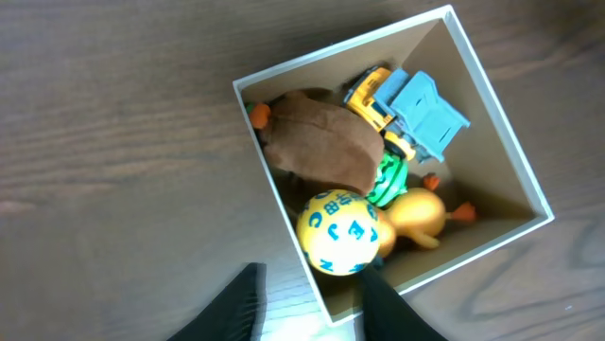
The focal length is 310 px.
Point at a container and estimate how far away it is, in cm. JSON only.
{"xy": [486, 173], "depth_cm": 26.8}
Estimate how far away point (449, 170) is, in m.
0.321
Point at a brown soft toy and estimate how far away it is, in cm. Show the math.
Position in the image: (324, 145)
Edges: (301, 177), (329, 104)
Apparent size = √((329 − 301)² + (177 − 104)²) = 78 px
Actual size ≈ 6.2 cm
Distance from the camera = focal length × actual size / apparent size = 310 × 6.2 / 78 = 24.6 cm
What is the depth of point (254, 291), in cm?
8.5
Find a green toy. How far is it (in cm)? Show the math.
Position in the image: (389, 188)
Edges: (381, 207), (400, 158)
Apparent size = √((400 − 381)² + (207 − 158)²) = 53 px
Actual size ≈ 4.7 cm
Distance from the camera = focal length × actual size / apparent size = 310 × 4.7 / 53 = 27.5 cm
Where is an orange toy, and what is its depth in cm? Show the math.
Position in the image: (417, 216)
Edges: (418, 244), (434, 194)
Apparent size = √((434 − 418)² + (244 − 194)²) = 52 px
Actual size ≈ 4.8 cm
Distance from the camera = focal length × actual size / apparent size = 310 × 4.8 / 52 = 28.6 cm
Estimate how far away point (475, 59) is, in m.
0.238
